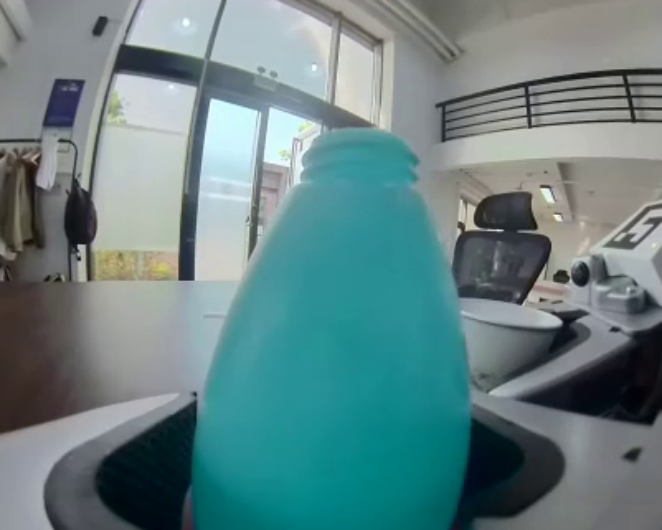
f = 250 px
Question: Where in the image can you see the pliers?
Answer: I can't tell, because I don't see any pliers.

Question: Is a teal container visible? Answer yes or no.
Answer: Yes

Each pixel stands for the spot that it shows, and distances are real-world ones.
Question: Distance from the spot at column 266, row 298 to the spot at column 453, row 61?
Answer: 5.6 meters

